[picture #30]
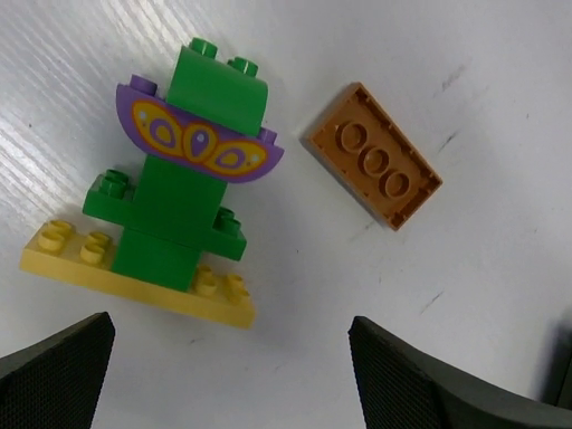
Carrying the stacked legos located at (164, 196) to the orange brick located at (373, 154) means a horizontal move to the right in the frame.
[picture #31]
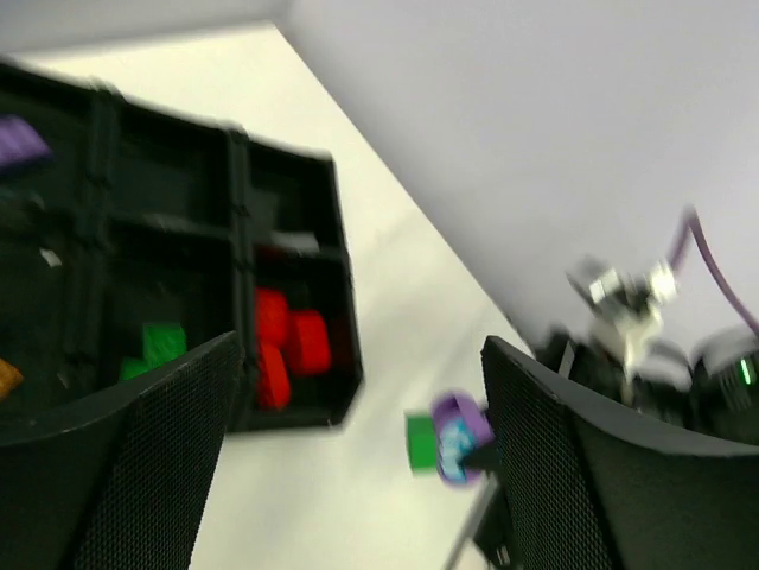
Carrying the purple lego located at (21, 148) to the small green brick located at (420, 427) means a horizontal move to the right in the frame.
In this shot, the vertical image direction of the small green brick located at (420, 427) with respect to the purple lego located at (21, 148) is down.
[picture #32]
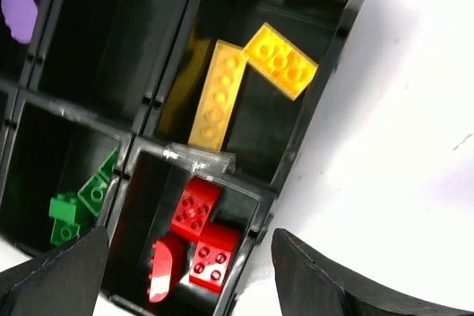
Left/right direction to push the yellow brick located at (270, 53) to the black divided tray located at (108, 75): left.
